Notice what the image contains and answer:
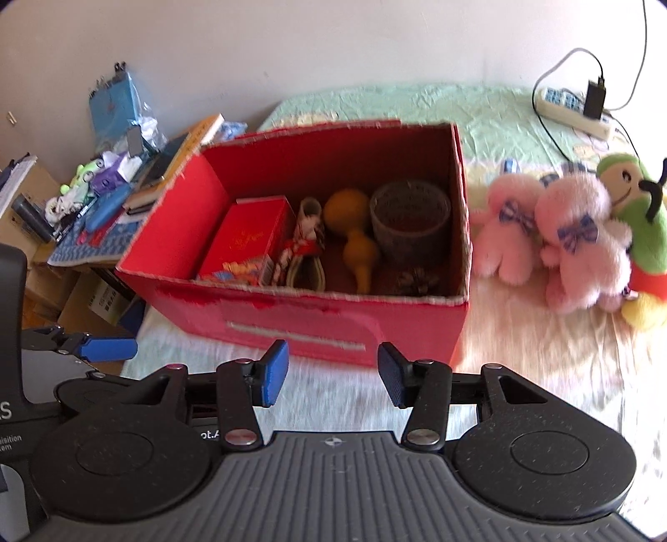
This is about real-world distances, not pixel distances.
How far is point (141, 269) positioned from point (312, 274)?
178mm

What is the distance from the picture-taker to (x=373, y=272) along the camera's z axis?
0.309m

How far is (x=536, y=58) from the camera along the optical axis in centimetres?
44.0

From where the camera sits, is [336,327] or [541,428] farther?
[336,327]

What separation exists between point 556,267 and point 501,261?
2.36 inches

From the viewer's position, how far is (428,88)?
568 mm

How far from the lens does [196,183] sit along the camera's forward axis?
340 millimetres

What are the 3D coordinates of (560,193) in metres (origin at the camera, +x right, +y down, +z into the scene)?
(0.196, -0.067, 0.212)

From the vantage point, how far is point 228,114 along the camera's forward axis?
2.438 feet

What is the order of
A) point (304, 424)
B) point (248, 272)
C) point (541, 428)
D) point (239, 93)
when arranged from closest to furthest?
point (541, 428) < point (304, 424) < point (248, 272) < point (239, 93)

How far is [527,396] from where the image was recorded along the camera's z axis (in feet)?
0.225

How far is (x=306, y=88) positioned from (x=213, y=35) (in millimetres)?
279

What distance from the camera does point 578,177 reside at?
0.663 feet

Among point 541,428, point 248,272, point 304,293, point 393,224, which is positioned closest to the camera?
point 541,428

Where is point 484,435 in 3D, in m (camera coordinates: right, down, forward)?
(0.032, 0.035, 0.054)

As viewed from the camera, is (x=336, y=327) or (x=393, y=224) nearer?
(x=336, y=327)

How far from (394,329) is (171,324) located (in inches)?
11.90

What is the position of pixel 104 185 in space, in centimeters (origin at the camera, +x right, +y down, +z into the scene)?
(-66.5, -24.5, 68.7)

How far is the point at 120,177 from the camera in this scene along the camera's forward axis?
0.673 meters

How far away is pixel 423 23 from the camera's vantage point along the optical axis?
462 millimetres

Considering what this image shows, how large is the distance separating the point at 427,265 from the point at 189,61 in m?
0.774

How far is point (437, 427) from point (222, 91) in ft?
2.840

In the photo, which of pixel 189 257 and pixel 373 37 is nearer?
pixel 189 257
